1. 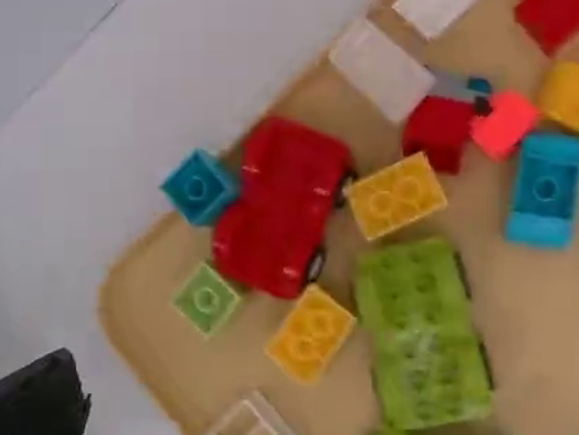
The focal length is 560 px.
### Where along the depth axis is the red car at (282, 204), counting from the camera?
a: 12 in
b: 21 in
a

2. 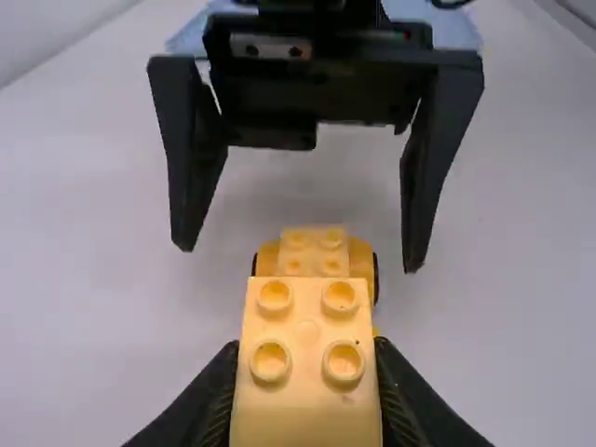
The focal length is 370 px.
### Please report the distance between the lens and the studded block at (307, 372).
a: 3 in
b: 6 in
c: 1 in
a

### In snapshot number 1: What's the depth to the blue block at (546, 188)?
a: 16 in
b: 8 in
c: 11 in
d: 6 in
c

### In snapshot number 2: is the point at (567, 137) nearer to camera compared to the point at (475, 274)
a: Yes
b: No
b

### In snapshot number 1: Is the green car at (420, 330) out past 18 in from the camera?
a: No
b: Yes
a

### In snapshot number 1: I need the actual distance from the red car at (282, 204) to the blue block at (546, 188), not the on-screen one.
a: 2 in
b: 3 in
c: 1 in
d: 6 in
d

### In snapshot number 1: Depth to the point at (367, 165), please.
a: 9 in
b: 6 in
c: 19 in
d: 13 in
d

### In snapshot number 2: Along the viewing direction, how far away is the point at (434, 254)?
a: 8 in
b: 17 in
a

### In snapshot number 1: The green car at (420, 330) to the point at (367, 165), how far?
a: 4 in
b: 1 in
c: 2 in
a

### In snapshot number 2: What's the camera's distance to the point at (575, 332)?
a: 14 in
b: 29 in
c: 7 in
c

